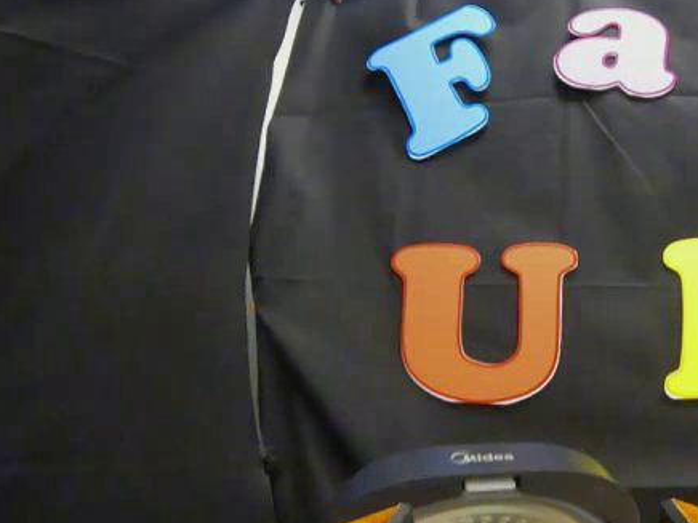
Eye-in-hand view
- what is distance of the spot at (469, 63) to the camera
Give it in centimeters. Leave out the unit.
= 85.4
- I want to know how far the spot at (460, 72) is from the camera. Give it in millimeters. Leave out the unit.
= 860
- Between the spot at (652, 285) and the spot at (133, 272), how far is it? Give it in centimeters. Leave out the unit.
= 81.9
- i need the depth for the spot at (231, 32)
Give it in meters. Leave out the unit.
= 0.931
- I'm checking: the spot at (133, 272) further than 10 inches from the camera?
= Yep
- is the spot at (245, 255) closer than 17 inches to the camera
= Nope
